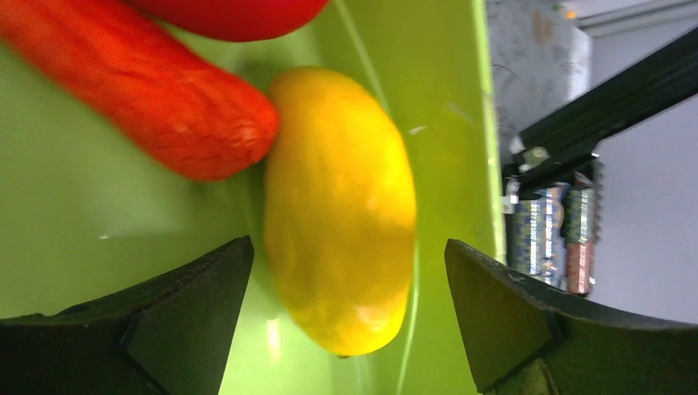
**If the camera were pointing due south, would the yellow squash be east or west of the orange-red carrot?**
West.

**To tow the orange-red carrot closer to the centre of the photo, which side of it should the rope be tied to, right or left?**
Right.

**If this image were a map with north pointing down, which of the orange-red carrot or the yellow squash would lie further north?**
The yellow squash.

